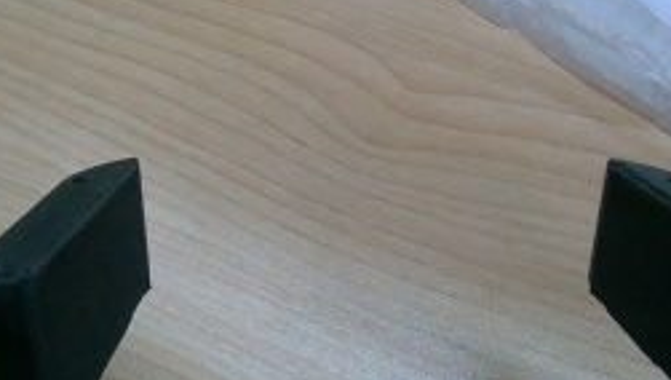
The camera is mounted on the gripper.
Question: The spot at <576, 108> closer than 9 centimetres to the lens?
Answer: nope

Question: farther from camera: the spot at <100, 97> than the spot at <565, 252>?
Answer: yep

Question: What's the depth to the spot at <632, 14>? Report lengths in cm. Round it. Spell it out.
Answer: eighteen centimetres

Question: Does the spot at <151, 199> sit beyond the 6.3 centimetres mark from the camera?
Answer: yep

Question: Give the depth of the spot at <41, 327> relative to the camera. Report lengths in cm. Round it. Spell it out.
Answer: six centimetres

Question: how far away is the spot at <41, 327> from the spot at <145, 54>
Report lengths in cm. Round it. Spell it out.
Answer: fourteen centimetres

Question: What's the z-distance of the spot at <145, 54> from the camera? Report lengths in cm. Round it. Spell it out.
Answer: eighteen centimetres

